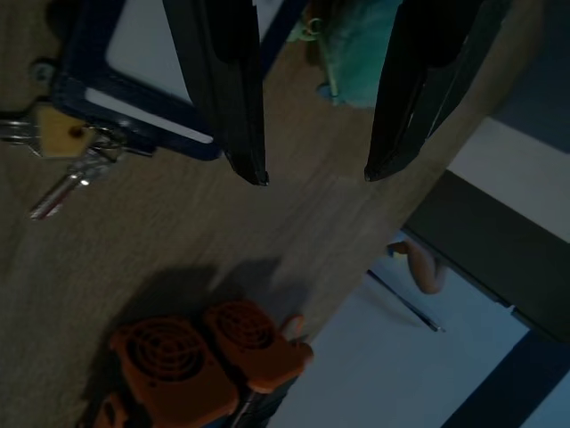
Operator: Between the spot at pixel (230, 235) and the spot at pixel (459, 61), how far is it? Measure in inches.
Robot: They're about 9.7 inches apart.
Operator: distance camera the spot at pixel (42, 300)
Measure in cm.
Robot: About 20.5 centimetres from the camera.
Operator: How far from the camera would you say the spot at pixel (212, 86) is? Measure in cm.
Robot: Maybe 6.9 centimetres.
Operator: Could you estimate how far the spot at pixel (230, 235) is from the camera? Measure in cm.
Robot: Approximately 29.6 centimetres.
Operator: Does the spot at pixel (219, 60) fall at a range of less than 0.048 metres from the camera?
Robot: No
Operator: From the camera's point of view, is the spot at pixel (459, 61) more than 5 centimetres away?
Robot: Yes
